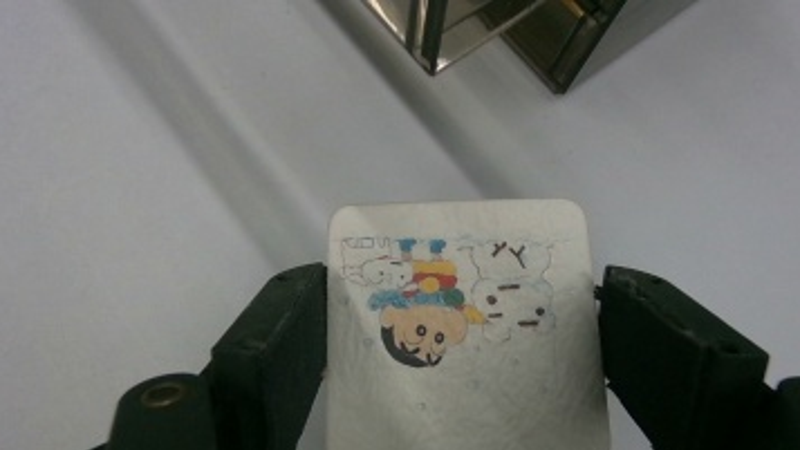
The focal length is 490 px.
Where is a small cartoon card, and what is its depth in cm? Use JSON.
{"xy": [464, 383], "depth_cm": 8.8}
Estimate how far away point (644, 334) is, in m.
0.079
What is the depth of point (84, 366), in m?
0.135
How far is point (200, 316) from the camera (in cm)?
14.3
